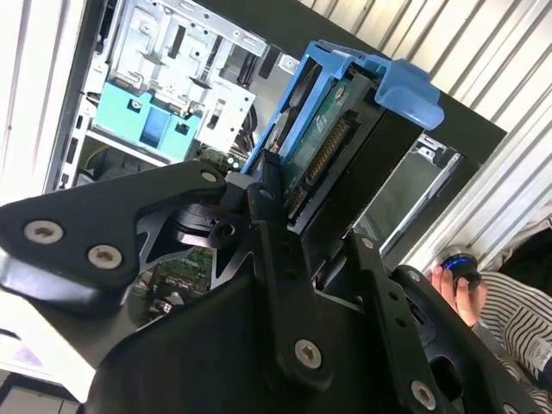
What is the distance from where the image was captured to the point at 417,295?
0.366 ft

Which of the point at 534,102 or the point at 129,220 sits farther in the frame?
the point at 534,102

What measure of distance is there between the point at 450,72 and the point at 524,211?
0.910ft

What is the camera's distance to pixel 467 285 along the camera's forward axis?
0.544m

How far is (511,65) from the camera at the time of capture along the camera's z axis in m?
0.448

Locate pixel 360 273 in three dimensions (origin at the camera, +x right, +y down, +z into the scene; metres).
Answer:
(0.027, 0.021, 0.106)

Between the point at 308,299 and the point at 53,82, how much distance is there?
50.0cm

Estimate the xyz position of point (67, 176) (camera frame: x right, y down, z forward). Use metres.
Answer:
(-0.194, -0.027, 0.319)

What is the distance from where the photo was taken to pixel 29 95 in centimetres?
44.5

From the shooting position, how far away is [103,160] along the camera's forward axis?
476 mm

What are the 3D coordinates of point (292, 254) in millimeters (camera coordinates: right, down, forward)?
(5, 13, 90)

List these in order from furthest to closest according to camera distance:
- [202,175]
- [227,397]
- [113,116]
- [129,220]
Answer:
[113,116], [202,175], [129,220], [227,397]

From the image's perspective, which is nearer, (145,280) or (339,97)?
(339,97)

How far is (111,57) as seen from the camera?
0.276m

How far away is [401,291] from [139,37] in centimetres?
27.5

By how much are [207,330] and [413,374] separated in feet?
0.143

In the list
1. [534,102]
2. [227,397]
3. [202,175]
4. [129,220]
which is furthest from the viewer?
[534,102]

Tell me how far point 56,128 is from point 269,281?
0.978 feet

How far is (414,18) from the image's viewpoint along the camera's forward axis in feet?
1.372

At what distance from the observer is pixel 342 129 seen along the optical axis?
0.111 metres

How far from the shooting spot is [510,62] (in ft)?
1.464

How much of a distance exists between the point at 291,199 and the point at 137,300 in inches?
17.25
